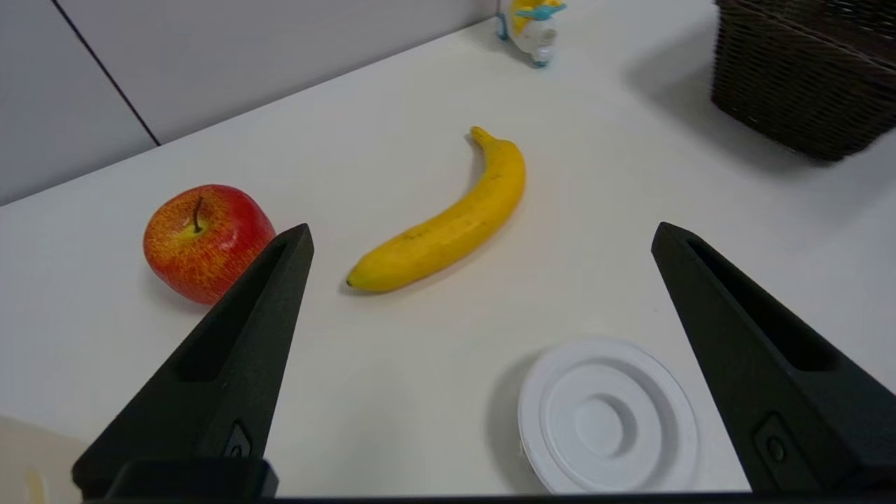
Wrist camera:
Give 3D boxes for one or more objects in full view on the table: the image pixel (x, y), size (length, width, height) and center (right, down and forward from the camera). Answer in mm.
1. white round lid: [596, 414], [103, 86, 32], [93, 101, 274] mm
2. yellow banana: [425, 248], [172, 69, 37], [5, -22, 354] mm

